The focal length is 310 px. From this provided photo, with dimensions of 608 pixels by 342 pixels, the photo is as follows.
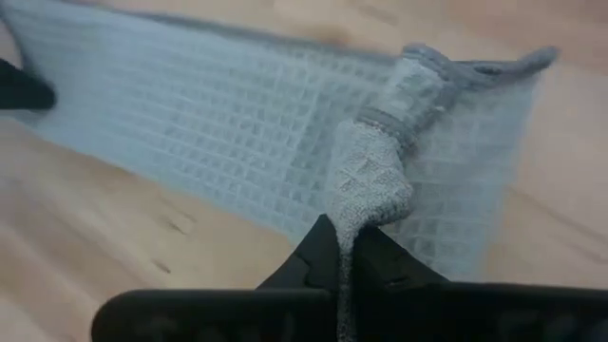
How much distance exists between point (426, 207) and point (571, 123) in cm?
7.6

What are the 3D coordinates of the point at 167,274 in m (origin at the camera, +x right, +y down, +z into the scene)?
(-0.084, 0.063, 0.189)

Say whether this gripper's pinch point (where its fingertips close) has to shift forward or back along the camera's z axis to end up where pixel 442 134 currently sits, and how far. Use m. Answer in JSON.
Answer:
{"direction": "forward", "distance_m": 0.026}

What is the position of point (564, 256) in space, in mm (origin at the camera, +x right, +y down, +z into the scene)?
(117, 38, 137)

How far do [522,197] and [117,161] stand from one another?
0.228 meters

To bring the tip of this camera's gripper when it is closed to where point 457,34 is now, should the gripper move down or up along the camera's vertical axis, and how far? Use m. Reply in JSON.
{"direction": "up", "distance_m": 0.085}

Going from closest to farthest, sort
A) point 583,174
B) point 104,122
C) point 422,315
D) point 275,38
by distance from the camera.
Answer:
point 422,315, point 583,174, point 275,38, point 104,122

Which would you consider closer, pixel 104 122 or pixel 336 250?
pixel 336 250

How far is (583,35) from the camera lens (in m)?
0.135

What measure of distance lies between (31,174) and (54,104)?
54mm

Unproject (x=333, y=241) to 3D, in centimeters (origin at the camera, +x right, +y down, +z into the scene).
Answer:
(0.8, 1.8, 8.2)

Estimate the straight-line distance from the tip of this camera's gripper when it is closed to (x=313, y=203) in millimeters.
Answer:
49

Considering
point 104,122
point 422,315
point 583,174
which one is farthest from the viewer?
point 104,122

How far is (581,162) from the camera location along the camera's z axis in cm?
13.6

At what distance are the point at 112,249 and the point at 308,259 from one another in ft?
0.600

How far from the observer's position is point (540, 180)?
14.0 centimetres

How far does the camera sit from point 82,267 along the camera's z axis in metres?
0.206

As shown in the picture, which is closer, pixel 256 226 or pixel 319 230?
pixel 319 230

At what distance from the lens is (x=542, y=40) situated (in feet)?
0.457

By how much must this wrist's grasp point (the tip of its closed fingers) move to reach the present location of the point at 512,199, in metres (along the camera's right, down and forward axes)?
(0.086, -0.006, 0.033)

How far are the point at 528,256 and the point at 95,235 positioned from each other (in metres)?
0.250

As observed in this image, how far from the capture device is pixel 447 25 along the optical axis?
0.149 metres

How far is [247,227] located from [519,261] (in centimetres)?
13.7

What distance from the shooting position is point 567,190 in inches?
5.39

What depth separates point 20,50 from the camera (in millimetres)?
209

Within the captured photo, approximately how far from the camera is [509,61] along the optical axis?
142 mm
